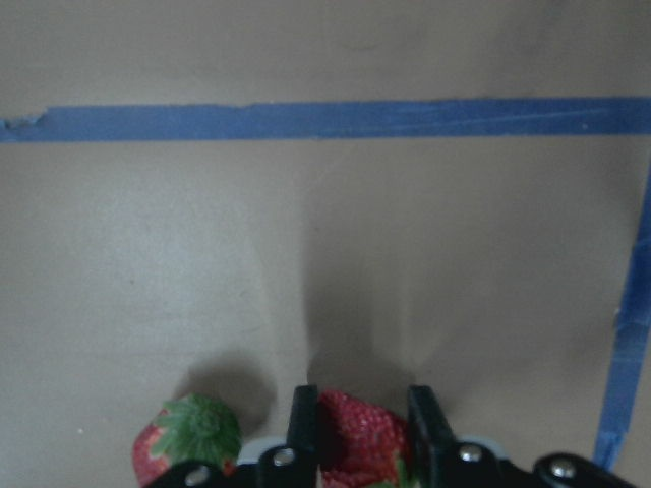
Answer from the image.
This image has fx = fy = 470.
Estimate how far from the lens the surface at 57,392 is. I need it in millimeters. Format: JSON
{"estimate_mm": 164}
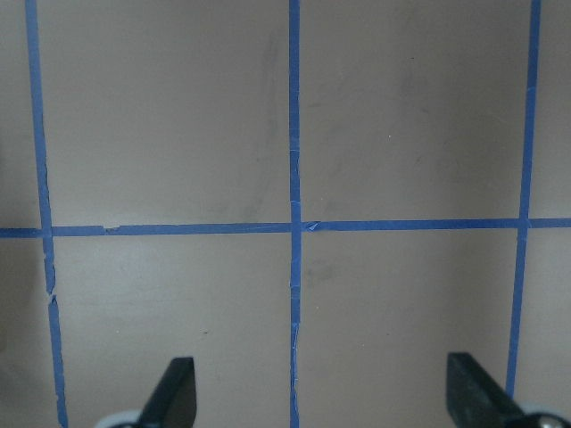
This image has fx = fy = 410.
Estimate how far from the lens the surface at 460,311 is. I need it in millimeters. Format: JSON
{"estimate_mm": 440}
